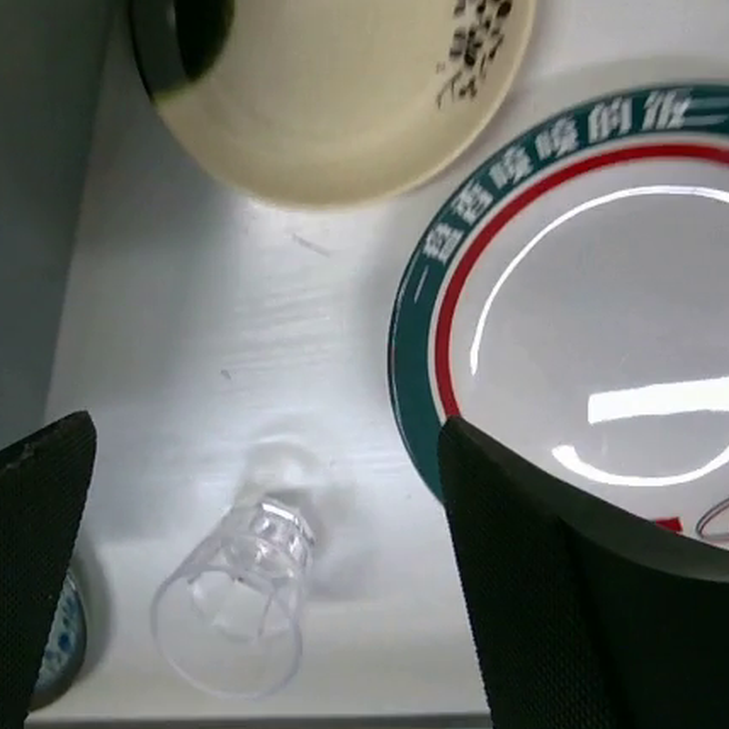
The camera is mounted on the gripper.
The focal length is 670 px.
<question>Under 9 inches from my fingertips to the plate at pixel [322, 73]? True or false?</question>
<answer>True</answer>
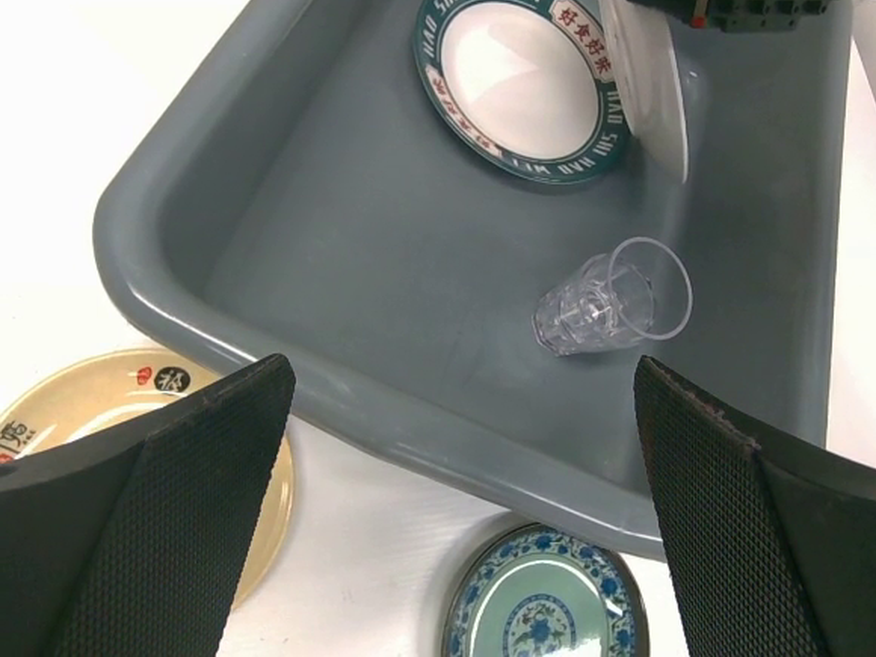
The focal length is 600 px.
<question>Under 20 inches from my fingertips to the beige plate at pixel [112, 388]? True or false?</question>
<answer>True</answer>
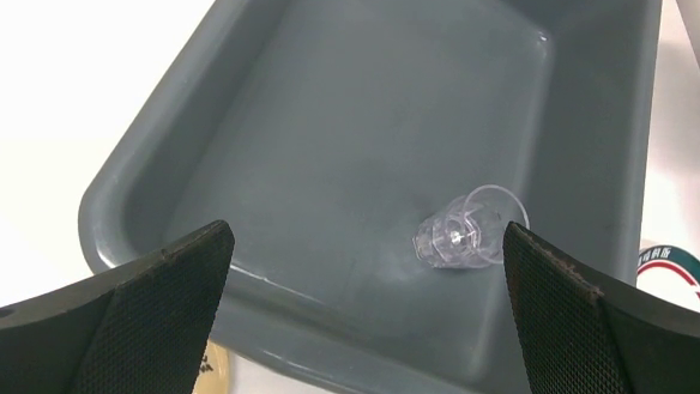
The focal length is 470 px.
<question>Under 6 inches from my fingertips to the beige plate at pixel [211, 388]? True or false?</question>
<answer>False</answer>
